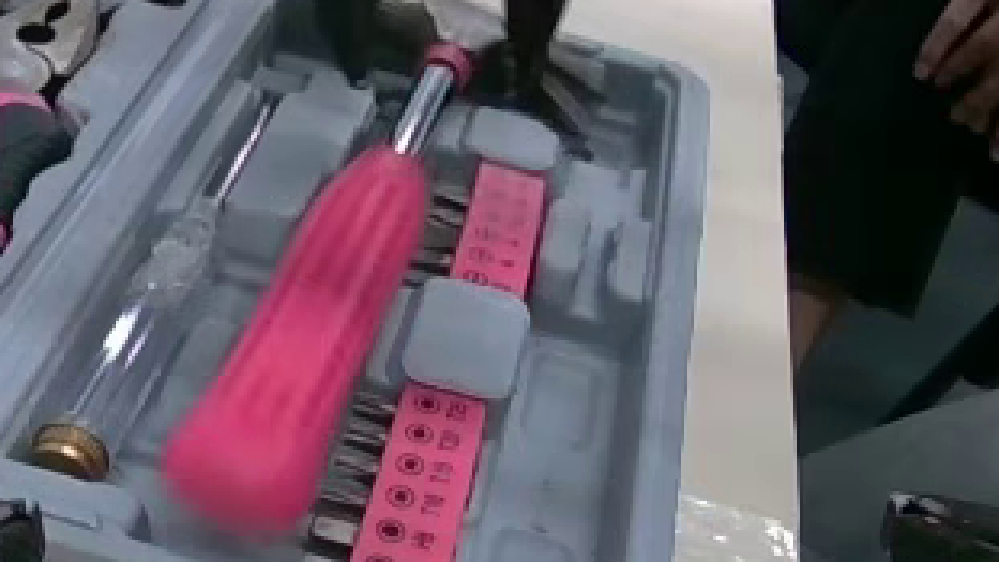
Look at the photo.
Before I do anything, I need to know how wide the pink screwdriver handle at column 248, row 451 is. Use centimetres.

About 2 centimetres

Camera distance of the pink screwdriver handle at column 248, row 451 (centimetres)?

About 20 centimetres

